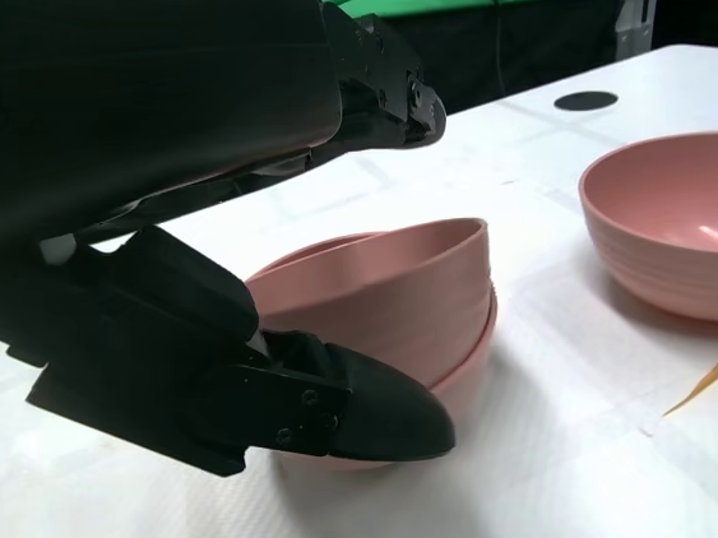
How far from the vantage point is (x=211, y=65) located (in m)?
0.069

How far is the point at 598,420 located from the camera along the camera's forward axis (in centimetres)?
21.0

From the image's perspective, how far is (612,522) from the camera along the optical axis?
0.577ft

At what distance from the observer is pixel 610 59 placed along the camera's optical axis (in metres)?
0.912

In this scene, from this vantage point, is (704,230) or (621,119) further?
(621,119)

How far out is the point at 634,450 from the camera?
0.196m

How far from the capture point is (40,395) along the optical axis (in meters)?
0.077

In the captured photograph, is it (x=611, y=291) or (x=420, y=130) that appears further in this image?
(x=611, y=291)

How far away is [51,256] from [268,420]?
0.145ft

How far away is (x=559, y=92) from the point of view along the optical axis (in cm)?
56.8

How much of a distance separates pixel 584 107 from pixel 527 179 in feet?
0.563

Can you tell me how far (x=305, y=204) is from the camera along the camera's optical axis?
0.451 meters

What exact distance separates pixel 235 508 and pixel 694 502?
0.172m

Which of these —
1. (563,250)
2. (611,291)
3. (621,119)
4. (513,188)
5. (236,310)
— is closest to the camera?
(236,310)

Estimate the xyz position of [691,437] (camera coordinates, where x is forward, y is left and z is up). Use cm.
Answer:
(19.6, -12.8, -6.5)

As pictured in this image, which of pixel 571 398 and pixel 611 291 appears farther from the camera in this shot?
pixel 611 291

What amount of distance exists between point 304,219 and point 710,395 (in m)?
0.304

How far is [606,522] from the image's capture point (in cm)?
17.6

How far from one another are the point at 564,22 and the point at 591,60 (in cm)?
9.2

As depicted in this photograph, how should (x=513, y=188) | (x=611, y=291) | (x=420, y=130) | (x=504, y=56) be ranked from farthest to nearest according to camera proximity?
(x=504, y=56) → (x=513, y=188) → (x=611, y=291) → (x=420, y=130)

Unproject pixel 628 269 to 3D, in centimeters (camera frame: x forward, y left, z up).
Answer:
(23.9, -12.7, 0.0)

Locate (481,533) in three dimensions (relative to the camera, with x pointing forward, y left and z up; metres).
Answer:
(0.182, -0.044, -0.095)

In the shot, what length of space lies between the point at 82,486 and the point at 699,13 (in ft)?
4.738
